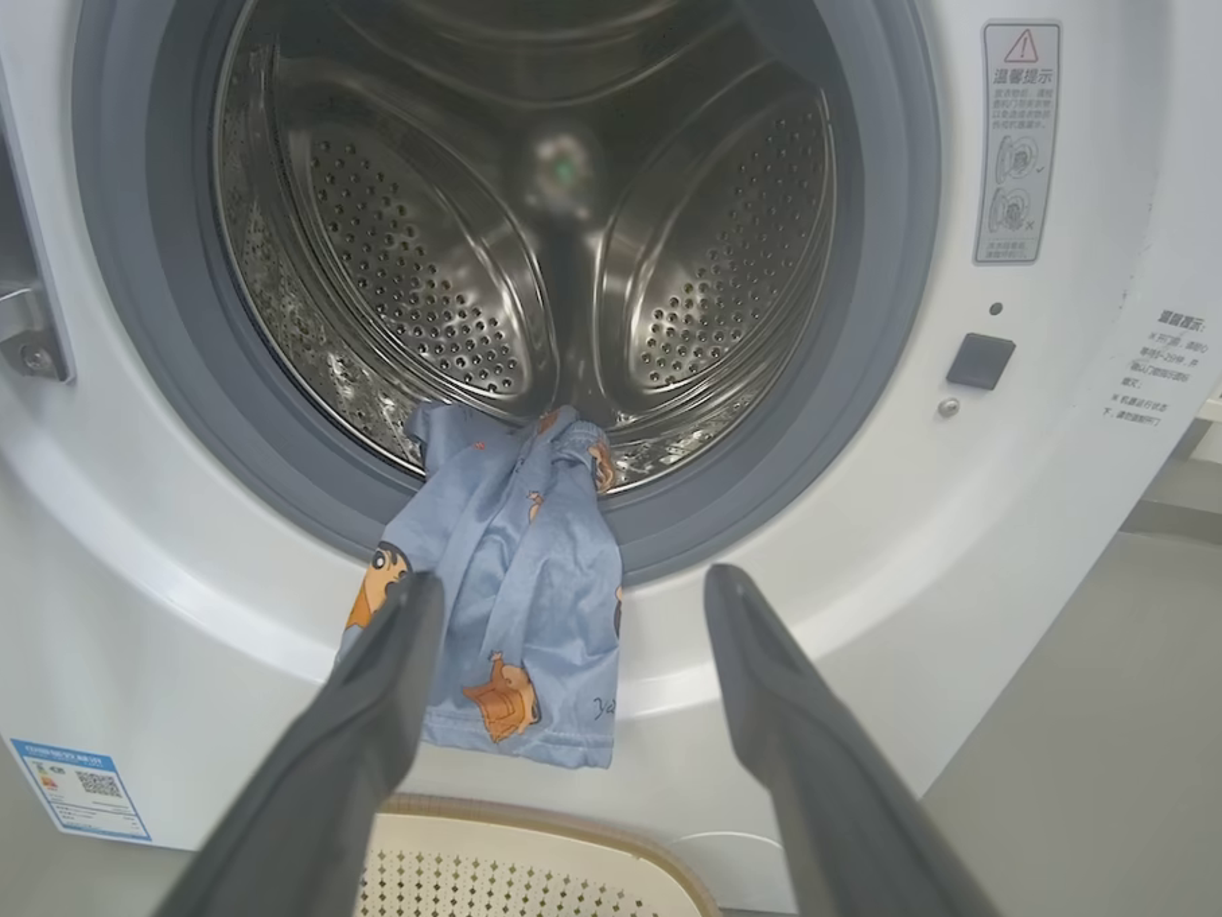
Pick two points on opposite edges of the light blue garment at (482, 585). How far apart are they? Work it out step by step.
True span ≈ 17.8 cm
Edges: (475, 749), (490, 418)
Span in the image = √((490 − 475)² + (749 − 418)²) = 331 px
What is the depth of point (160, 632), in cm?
33.1
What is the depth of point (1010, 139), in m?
0.230
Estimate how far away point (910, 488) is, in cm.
30.6
